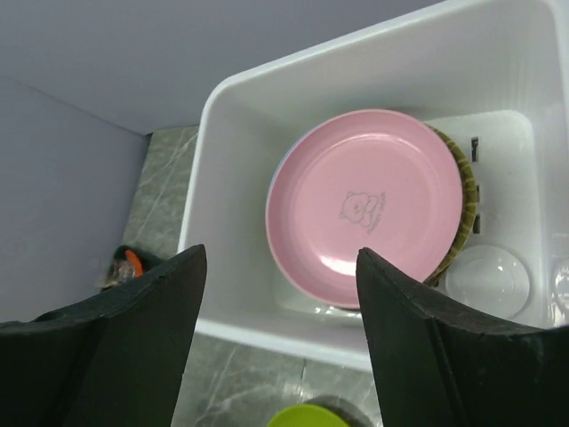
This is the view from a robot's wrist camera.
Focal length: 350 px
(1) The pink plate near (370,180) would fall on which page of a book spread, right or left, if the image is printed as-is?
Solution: right
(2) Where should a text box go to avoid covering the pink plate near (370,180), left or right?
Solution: left
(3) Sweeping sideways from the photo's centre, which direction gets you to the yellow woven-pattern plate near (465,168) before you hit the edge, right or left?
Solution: right
